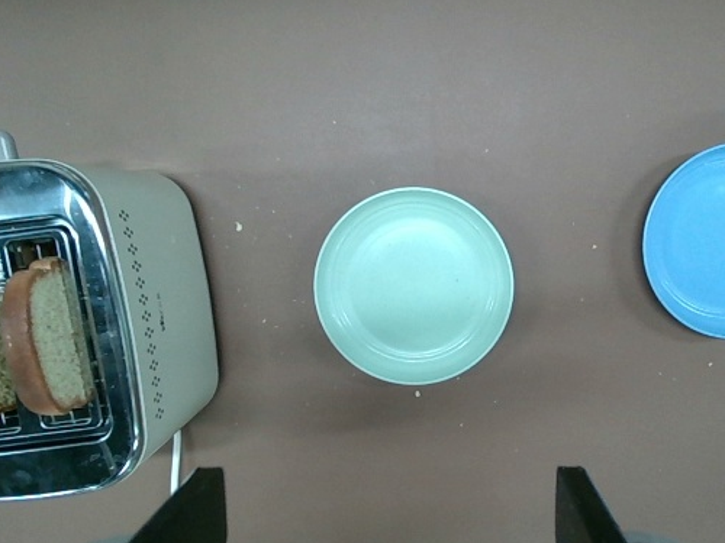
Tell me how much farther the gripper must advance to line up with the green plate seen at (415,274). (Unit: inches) 16.4 in
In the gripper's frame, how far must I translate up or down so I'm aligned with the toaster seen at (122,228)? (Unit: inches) up: 2.7 in
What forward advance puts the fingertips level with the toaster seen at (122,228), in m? 0.266 m
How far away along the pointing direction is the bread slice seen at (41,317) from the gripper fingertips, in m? 0.207 m
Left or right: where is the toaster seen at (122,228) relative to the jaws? left
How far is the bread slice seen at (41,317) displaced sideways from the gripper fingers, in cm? left: 24.7 cm
